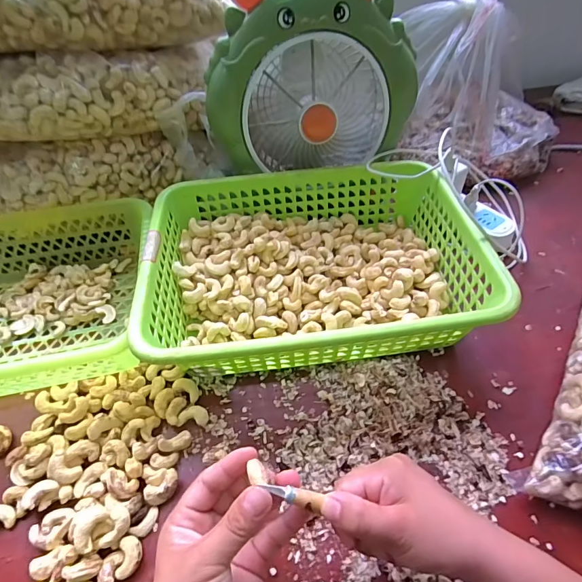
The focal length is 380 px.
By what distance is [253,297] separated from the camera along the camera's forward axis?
422 mm

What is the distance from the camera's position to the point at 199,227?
1.567 feet

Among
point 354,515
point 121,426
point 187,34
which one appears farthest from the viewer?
point 187,34

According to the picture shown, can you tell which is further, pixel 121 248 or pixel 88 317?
pixel 121 248

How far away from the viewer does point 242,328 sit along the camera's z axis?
402 mm

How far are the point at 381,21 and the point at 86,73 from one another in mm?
342

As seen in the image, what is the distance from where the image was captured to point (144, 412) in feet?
1.18

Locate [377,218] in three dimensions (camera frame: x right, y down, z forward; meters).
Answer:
(0.122, -0.102, 0.532)

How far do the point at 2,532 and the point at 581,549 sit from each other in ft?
1.50

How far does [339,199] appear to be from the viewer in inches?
20.13

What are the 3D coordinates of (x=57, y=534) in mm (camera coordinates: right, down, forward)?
(-181, 190, 295)

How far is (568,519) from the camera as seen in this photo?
29.5 cm

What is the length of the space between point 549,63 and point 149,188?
62.98 inches

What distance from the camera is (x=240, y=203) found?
49.7 centimetres

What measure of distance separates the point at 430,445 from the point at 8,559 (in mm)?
358

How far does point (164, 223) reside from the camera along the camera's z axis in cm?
44.4

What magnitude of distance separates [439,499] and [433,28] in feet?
2.19

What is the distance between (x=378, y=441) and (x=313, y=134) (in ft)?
1.20

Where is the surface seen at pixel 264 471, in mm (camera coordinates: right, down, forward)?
(-17, 113, 236)

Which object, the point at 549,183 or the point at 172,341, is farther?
the point at 549,183

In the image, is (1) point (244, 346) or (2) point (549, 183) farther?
(2) point (549, 183)

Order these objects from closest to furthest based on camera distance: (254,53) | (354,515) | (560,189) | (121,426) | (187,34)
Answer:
(354,515) → (121,426) → (254,53) → (187,34) → (560,189)

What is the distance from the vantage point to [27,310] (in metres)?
0.46
